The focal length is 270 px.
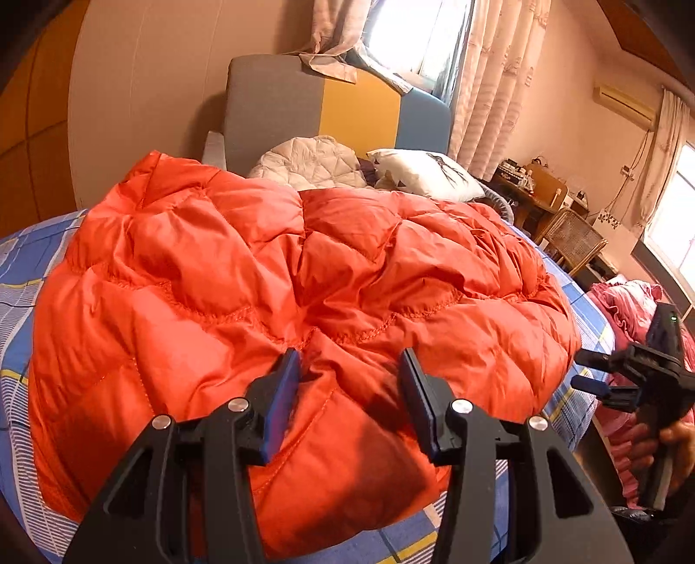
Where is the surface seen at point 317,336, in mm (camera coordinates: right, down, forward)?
(-14, 22, 127)

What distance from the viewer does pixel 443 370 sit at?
11.4 cm

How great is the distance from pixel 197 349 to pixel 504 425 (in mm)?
119

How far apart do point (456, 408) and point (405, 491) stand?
0.04 m

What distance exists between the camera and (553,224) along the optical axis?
1326 mm

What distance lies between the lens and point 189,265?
11.4cm

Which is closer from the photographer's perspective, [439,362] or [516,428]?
[516,428]

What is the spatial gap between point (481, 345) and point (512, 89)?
1790 mm

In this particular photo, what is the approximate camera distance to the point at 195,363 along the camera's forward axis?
0.303ft

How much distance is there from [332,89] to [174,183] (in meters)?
0.97

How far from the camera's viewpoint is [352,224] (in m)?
0.17

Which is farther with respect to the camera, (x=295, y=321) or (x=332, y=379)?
(x=295, y=321)

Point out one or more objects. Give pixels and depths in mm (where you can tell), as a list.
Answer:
- wicker chair (571,239): 1179 mm
- blue plaid bed sheet (22,269)
- white pillow (424,174): 805 mm

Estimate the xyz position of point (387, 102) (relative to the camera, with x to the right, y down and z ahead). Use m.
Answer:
(0.176, -0.808, 0.941)

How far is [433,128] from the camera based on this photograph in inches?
43.40

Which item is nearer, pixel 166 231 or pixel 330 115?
pixel 166 231

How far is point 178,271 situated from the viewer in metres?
0.11

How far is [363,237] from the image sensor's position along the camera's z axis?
160 mm
